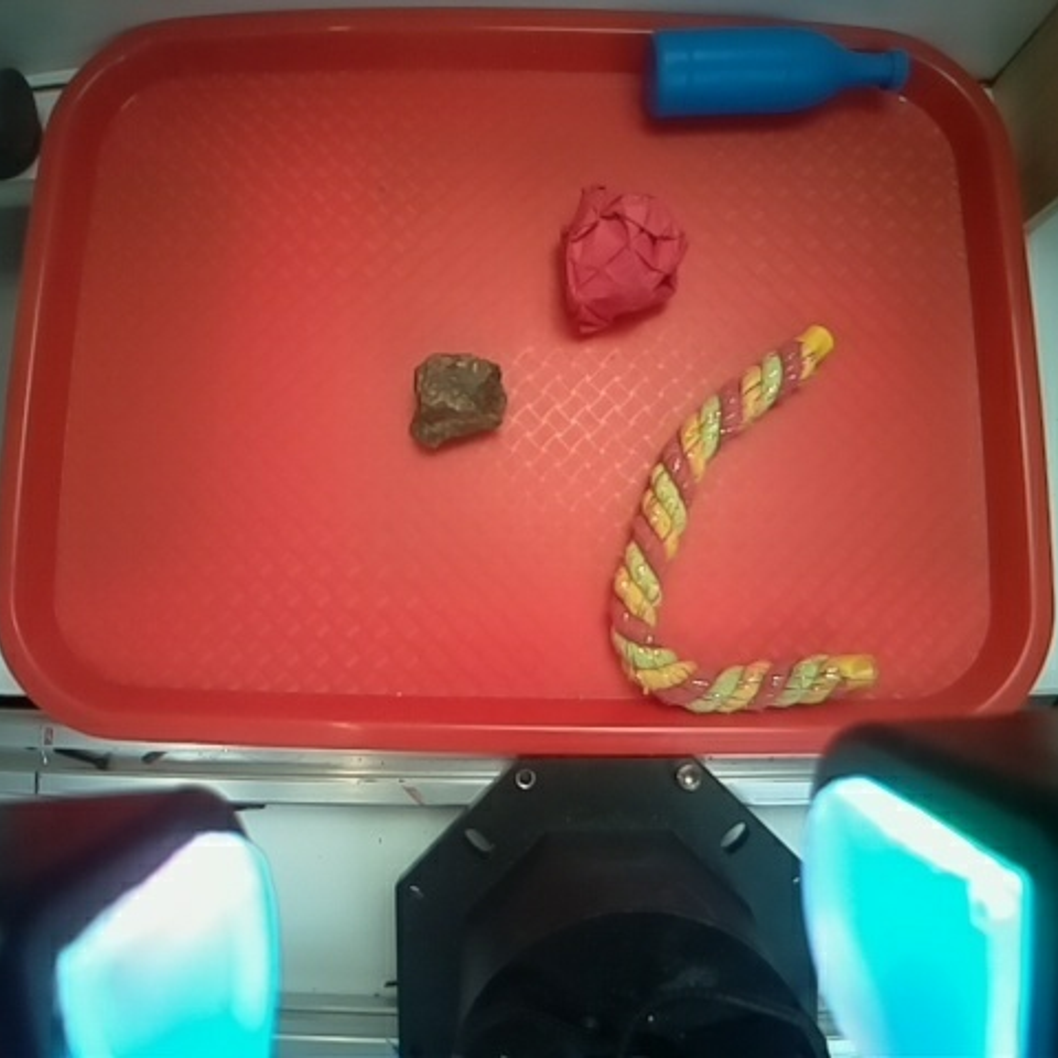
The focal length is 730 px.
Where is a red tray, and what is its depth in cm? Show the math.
Location: (228, 616)
Edge pixels: (12, 382), (1034, 382)
Apparent size = 1034 - 12 = 1022 px
Real size ≈ 41.4 cm
Depth = focal length × real size / apparent size = 730 × 41.4 / 1022 = 29.6 cm
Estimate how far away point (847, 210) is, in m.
0.308
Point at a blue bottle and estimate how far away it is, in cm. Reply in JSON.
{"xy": [754, 71], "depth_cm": 28.6}
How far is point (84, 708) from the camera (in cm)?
26.7
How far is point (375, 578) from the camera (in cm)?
28.7
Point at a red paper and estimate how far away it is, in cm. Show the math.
Location: (620, 256)
Edge pixels: (624, 192), (624, 322)
Apparent size = 322 - 192 = 130 px
Real size ≈ 4.7 cm
Depth = focal length × real size / apparent size = 730 × 4.7 / 130 = 26.4 cm
